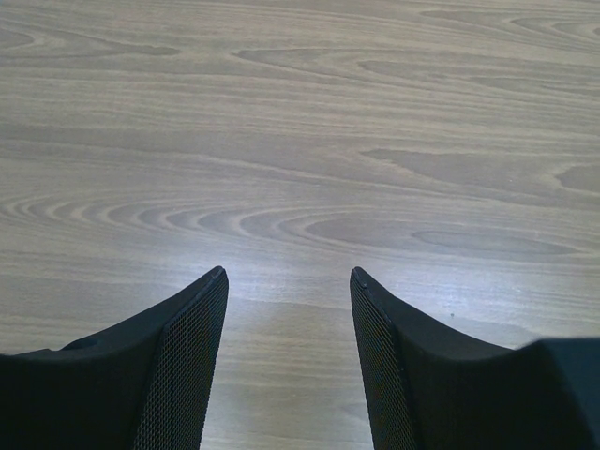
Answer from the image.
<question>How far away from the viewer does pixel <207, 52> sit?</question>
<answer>35.2 cm</answer>
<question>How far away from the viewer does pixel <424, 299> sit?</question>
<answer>31.5 cm</answer>
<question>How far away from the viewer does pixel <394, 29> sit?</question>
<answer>37.1 cm</answer>
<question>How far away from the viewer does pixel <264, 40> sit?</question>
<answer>35.8 cm</answer>
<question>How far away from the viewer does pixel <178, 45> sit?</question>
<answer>35.1 cm</answer>
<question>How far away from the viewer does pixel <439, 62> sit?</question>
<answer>36.6 cm</answer>
